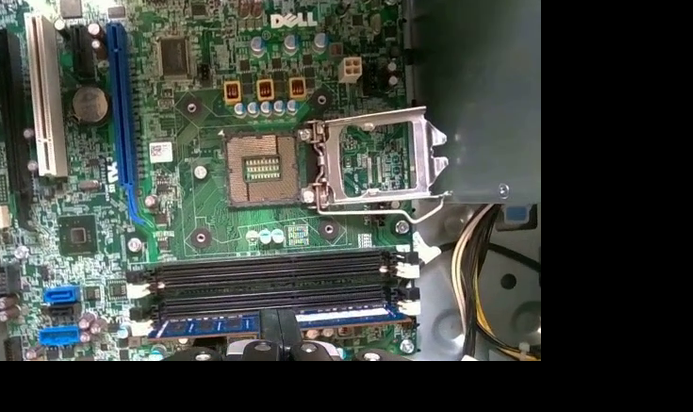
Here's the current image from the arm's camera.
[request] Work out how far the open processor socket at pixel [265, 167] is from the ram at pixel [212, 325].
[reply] 4 in
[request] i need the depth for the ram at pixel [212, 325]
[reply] 8 in
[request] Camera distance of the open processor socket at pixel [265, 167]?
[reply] 8 in
